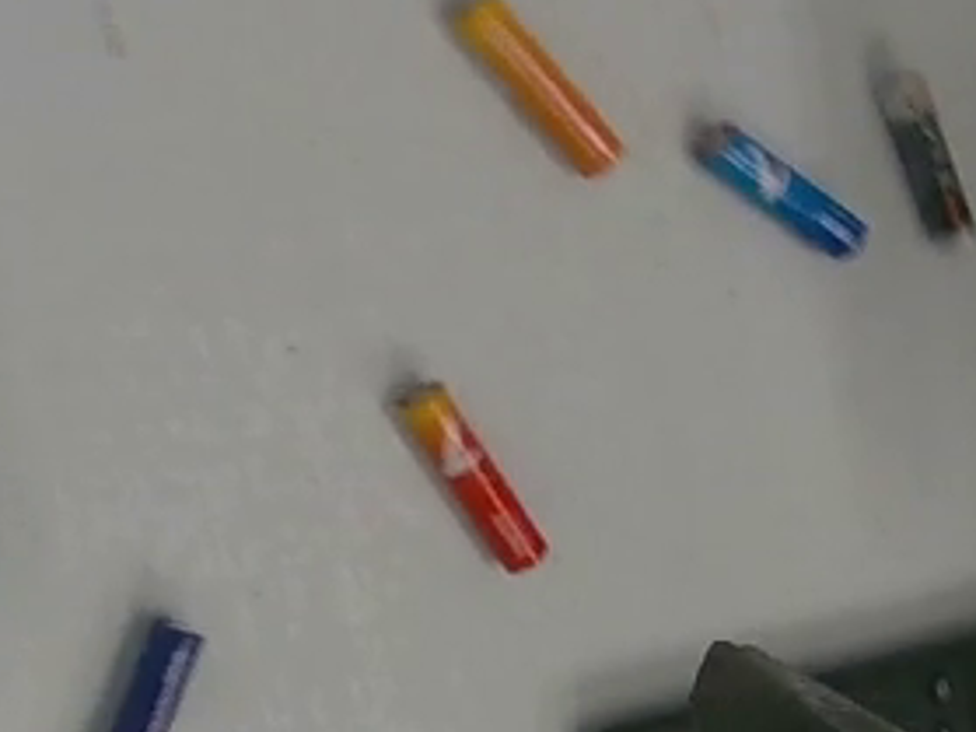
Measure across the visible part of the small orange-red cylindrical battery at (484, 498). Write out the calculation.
Physical size ≈ 4.7 cm
Opposite edges: (405, 382), (533, 570)
Apparent size = √((533 − 405)² + (570 − 382)²) = 227 px
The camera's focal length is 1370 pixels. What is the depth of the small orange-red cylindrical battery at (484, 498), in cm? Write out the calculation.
Distance = focal length × physical size ÷ apparent size = 1370 × 4.7 ÷ 227 = 28.4 cm
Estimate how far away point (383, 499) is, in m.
0.273
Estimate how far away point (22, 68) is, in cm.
23.8
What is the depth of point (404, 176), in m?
0.267
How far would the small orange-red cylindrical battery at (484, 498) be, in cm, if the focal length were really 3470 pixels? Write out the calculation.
Distance = focal length × physical size ÷ apparent size = 3470 × 4.7 ÷ 227 = 71.8 cm
